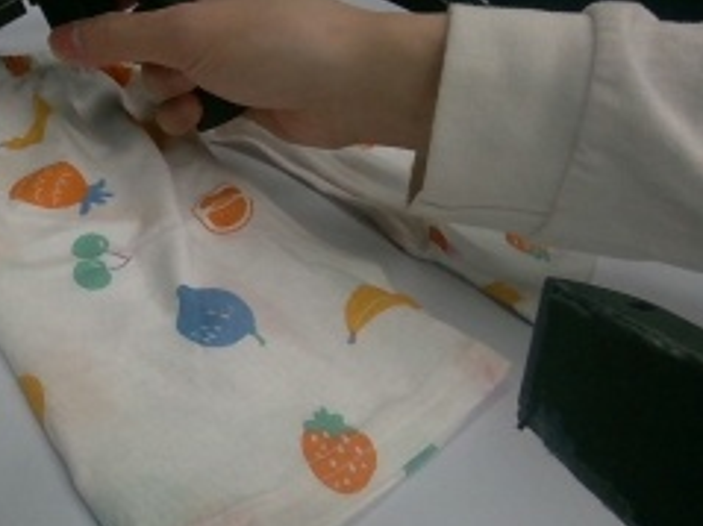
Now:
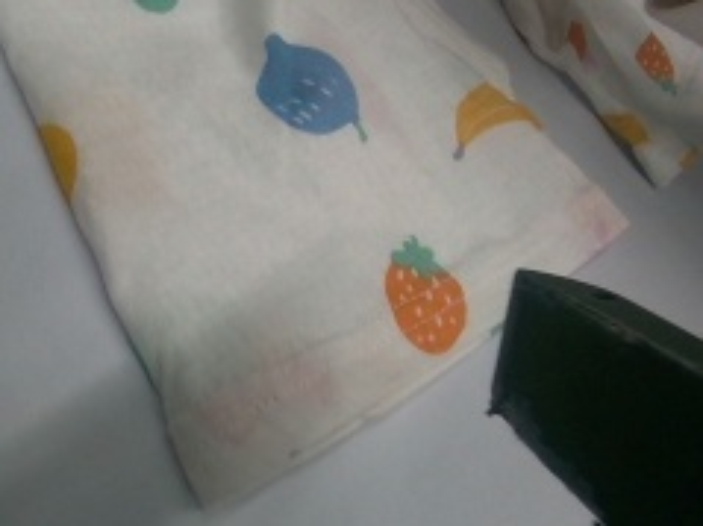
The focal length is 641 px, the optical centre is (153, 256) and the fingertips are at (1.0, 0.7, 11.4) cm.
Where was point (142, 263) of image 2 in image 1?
[97, 457]
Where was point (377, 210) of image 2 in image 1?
[287, 392]
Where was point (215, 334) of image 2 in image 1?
[156, 500]
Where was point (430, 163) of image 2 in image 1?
[327, 350]
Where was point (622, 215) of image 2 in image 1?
[503, 359]
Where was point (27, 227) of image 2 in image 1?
[13, 448]
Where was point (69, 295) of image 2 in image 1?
[46, 490]
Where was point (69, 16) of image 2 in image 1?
[34, 303]
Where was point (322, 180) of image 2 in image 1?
[235, 379]
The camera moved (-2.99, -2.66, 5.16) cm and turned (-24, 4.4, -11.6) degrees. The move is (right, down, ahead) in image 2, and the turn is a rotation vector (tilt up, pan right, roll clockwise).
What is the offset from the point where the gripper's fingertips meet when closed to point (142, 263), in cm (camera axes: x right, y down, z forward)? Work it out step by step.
Match in image 1: (97, 457)
Lens distortion: small
Corrected for the turn = (97, 457) rotated by (24, -4.4, 11.6) degrees = (38, 164)
Shift in x = 38 - 142 = -104 px
Pixels from centre = 38 - 153 = -115 px
Depth = (focal length × move right - pixels from centre × move ahead) / shift = (641 × (-2.99) - (-115) × 5.16) / (-104) = (-1916.59 - (-593.4)) / (-104) = -1323.19 / (-104) = 12.7 cm
Right of the camera = (x - centre x) × depth / focal length = (142 - 153) × 12.7 / 641 = -0.2 cm
Down from the camera = (y - centre y) × depth / focal length = (263 - 256) × 12.7 / 641 = 0.1 cm
Offset = (right, down, depth) - fingertips = (-0.2, 0.1, 12.7) - (1.0, 0.7, 11.4) = (-1.2, -0.6, 1.3) cm
Would closing now pinch that exact spot? no
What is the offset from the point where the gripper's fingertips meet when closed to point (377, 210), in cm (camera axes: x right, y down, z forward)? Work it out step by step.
Match in image 1: (287, 392)
Lens distortion: small
Corrected for the turn = (287, 392) rotated by (24, -4.4, 11.6) degrees = (233, 140)
Shift in x = 233 - 377 = -144 px
Pixels from centre = 233 - 153 = 80 px
Depth = (focal length × move right - pixels from centre × move ahead) / shift = (641 × (-2.99) - 80 × 5.16) / (-144) = (-1916.59 - 412.8) / (-144) = -2329.39 / (-144) = 16.2 cm
Right of the camera = (x - centre x) × depth / focal length = (377 - 153) × 16.2 / 641 = 5.7 cm
Down from the camera = (y - centre y) × depth / focal length = (210 - 256) × 16.2 / 641 = -1.2 cm
Offset = (right, down, depth) - fingertips = (5.7, -1.2, 16.2) - (1.0, 0.7, 11.4) = (4.7, -1.9, 4.8) cm
Would closing now pinch that exact spot? no
